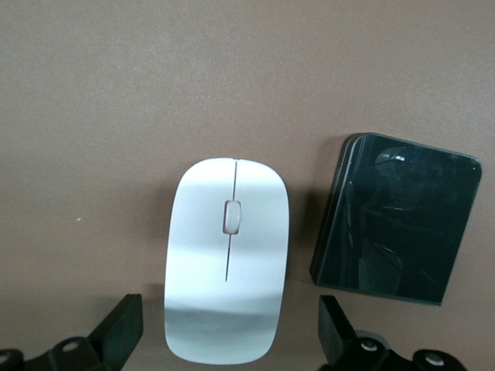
Would shifting the phone at pixel (398,219) to the left, in the camera's view, reduce its clearance from the mouse at pixel (227,260)?
[1] yes [2] no
[1]
If you cut out the mouse at pixel (227,260) and the phone at pixel (398,219) and pasted them in a row reversing their left-to-right order, which would be leftmost, the phone at pixel (398,219) or the mouse at pixel (227,260)?
[1] the mouse [2] the phone
[2]
